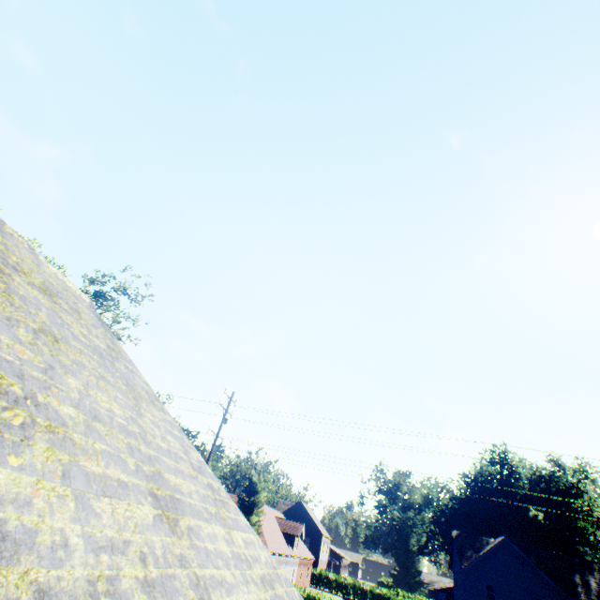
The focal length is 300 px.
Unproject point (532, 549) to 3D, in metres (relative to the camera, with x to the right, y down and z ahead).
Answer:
(31.74, 34.04, 40.88)

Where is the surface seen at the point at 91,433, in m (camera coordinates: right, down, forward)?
(-2.49, 1.60, 3.59)

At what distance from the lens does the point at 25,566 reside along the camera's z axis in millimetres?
1956

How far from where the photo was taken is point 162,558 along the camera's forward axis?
324 centimetres

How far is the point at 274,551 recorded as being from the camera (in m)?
31.4

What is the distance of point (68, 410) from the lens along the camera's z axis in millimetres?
3494

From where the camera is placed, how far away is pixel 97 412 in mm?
4027

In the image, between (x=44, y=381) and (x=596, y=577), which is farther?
(x=596, y=577)

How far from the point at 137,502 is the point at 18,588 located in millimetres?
1770

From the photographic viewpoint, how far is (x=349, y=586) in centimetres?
4803

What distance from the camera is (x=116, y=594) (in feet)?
7.97

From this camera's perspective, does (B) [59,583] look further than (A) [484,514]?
No

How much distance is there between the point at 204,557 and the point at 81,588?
7.60 feet

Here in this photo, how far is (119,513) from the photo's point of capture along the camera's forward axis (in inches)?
122

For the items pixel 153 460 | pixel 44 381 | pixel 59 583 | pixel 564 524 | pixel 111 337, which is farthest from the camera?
pixel 564 524

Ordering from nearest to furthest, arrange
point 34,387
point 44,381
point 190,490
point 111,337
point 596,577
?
point 34,387
point 44,381
point 190,490
point 111,337
point 596,577

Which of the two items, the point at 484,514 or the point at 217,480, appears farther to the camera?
the point at 484,514

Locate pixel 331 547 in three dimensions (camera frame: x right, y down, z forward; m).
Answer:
(8.17, 64.47, 78.00)

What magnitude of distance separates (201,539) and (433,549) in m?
101

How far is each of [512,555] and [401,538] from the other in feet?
159

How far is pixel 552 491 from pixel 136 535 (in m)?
70.7

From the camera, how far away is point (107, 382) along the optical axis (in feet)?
16.1

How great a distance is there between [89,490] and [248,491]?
34241 millimetres
